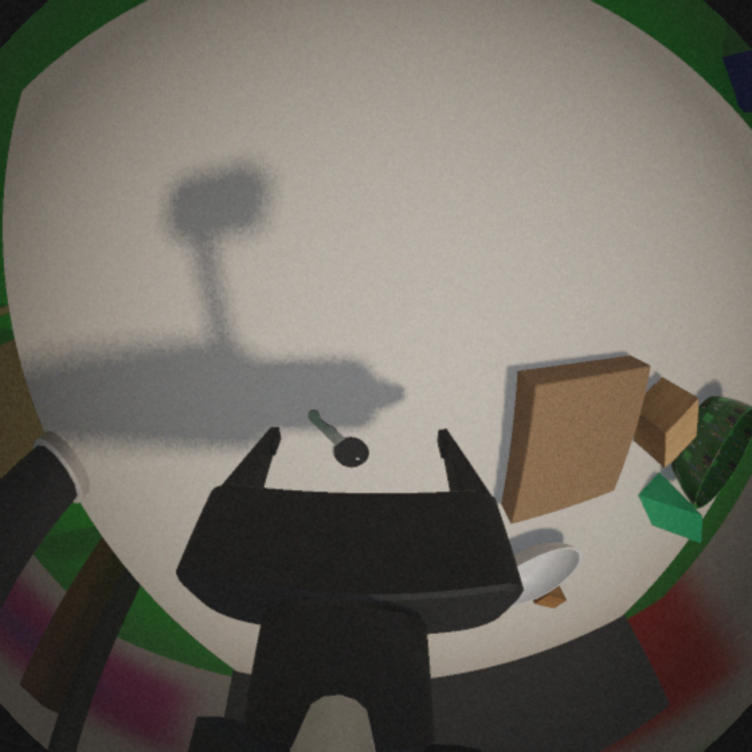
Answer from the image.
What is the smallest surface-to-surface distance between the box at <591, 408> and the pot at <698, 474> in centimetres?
13.2 cm
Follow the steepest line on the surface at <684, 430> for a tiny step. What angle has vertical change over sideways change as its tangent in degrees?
0 deg
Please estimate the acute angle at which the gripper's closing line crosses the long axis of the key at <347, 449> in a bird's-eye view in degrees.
61 deg
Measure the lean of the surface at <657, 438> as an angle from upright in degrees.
0 deg
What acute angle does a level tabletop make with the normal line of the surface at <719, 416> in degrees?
11 deg
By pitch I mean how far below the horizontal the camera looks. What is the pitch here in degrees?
68 deg
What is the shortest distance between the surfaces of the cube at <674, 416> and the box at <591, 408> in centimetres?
1.5 cm
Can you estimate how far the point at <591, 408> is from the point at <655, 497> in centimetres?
23.2 cm
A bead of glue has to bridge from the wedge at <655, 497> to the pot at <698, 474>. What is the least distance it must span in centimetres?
0.7 cm
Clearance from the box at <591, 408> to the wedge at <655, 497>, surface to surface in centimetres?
11.5 cm
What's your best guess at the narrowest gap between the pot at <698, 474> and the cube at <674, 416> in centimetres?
6.0 cm
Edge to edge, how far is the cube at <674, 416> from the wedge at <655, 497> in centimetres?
10.2 cm
